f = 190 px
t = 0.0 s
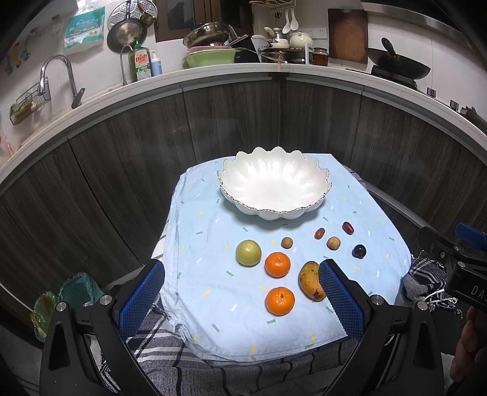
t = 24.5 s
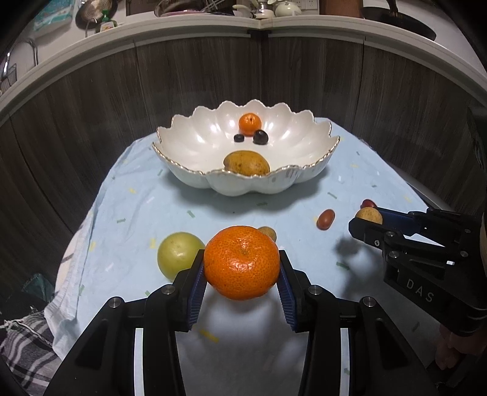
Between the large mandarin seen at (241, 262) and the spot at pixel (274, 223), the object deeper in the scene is the spot at pixel (274, 223).
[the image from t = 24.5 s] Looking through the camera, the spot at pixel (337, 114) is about 18 in away.
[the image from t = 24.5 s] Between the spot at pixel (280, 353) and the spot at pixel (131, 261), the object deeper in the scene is the spot at pixel (131, 261).
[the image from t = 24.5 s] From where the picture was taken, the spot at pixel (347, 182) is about 10 in away.
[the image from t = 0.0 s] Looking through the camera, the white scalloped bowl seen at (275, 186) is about 20 in away.
